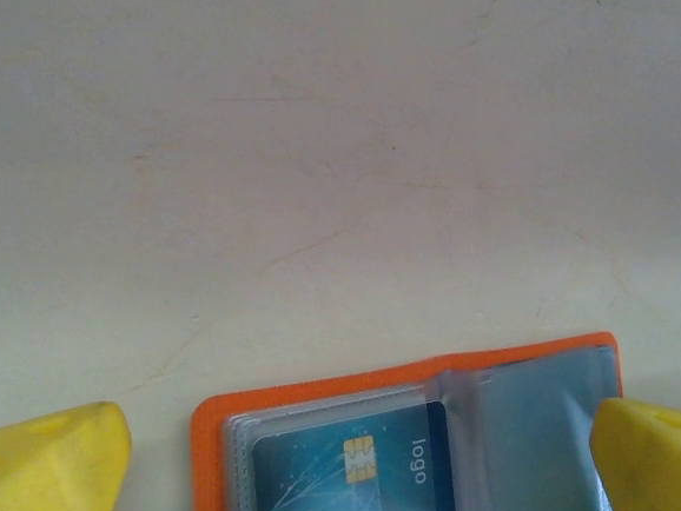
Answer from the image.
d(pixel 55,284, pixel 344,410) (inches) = 3.2
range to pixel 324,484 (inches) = 4.7
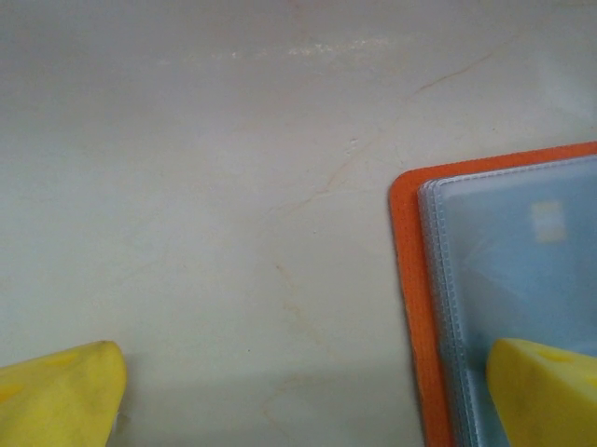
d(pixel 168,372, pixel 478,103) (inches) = 4.7
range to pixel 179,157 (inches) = 4.1
